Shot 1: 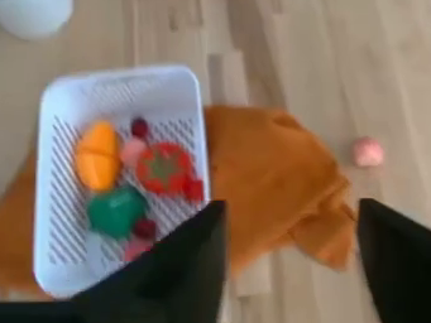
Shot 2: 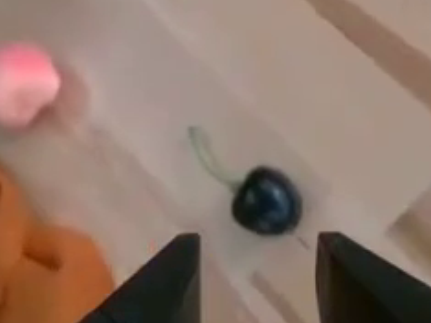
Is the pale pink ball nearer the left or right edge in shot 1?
right
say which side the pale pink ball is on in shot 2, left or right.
left
